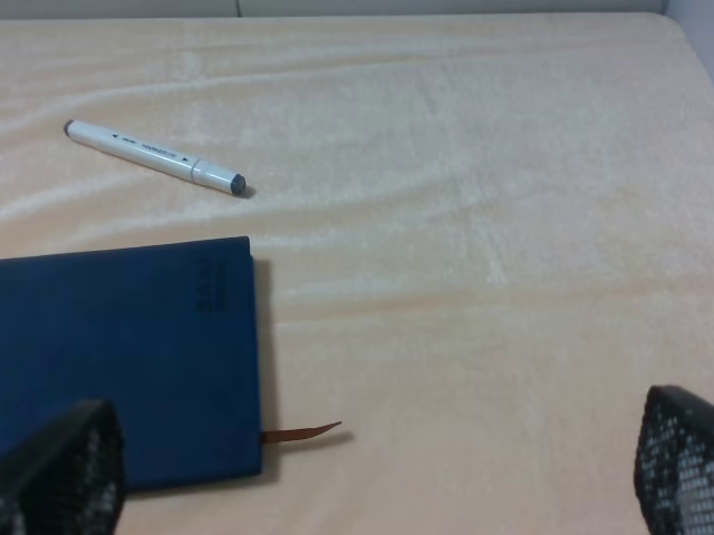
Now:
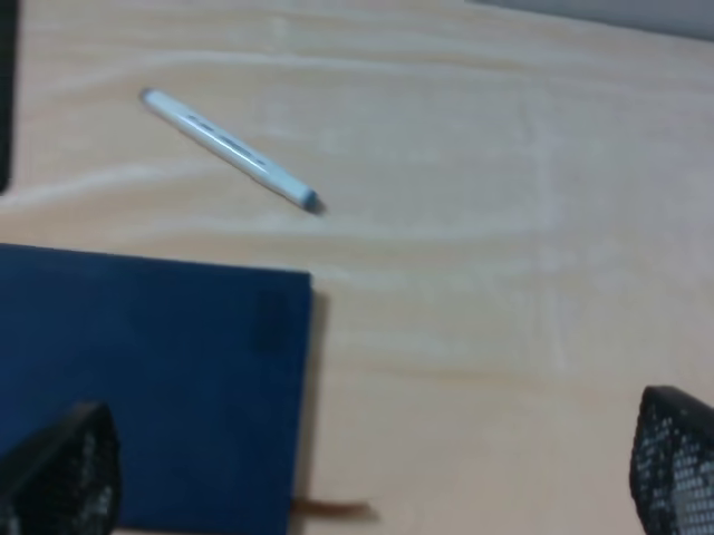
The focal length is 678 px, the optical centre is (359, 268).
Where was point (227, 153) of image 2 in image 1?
[151, 159]
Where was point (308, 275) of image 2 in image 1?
[246, 239]
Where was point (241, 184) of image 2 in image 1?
[170, 184]
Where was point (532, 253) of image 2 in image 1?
[455, 194]
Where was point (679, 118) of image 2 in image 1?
[560, 73]
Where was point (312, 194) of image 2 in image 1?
[240, 177]
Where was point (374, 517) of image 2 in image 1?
[348, 437]
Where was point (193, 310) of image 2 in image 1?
[137, 286]
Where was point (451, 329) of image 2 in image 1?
[392, 267]
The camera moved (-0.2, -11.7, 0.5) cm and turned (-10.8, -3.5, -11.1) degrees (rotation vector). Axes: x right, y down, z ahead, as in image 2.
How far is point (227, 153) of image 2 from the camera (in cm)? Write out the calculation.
In image 1: (151, 159)
Lens distortion: small
Without the rotation = (151, 159) rotated by (10.8, 3.5, 11.1) degrees = (224, -11)
Disparity in y = -11 - 153 = -164 px
Pixels from centre = -11 - 268 = -279 px
Depth = (focal length · move down - pixels from centre · move ahead) / disparity = (678 · (-11.7) - (-279) · 0.5) / (-164) = (-7932.6 - (-139.5)) / (-164) = -7793.1 / (-164) = 47.5 cm
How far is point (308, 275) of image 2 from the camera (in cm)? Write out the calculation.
In image 1: (246, 239)
Lens distortion: small
Without the rotation = (246, 239) rotated by (10.8, 3.5, 11.1) degrees = (306, 92)
Disparity in y = 92 - 275 = -183 px
Pixels from centre = 92 - 268 = -176 px
Depth = (focal length · move down - pixels from centre · move ahead) / disparity = (678 · (-11.7) - (-176) · 0.5) / (-183) = (-7932.6 - (-88)) / (-183) = -7844.6 / (-183) = 42.9 cm
